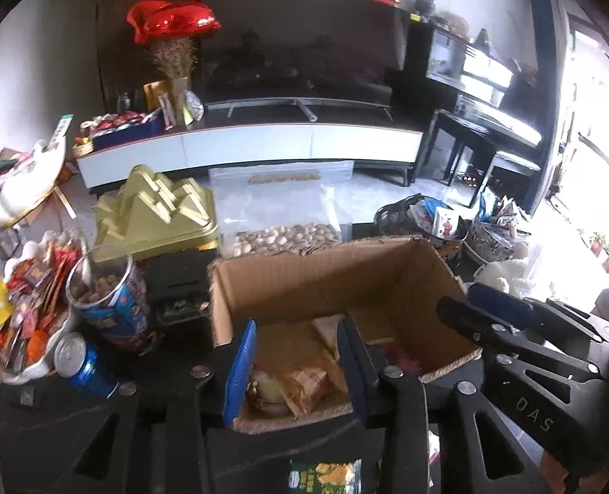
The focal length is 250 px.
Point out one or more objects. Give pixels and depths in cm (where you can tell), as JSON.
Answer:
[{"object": "open cardboard box", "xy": [332, 286], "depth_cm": 29.6}, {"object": "green packet", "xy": [326, 479]}, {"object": "orange snack packet", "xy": [304, 386], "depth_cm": 25.2}, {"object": "dark desk", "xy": [53, 425]}]

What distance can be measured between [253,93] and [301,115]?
328 millimetres

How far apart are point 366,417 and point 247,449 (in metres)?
0.257

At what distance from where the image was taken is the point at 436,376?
161 millimetres

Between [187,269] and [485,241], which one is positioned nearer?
[187,269]

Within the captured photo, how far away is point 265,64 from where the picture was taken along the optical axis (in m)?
1.112

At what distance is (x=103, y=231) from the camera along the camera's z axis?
0.278 m

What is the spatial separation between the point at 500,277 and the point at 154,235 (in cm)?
53.0

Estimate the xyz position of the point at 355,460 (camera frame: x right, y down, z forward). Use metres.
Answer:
(0.063, 0.250, 0.214)

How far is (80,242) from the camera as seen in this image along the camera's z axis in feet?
0.905

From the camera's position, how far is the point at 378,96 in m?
1.364

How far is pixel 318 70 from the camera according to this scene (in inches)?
47.19

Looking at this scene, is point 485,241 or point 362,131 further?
point 362,131

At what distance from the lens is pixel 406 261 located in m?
0.301

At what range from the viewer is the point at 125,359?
0.858ft

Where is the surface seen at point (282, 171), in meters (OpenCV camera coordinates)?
(-0.029, -0.103, 0.333)

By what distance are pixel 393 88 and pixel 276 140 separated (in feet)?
2.918

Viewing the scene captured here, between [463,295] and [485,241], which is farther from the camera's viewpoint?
[485,241]
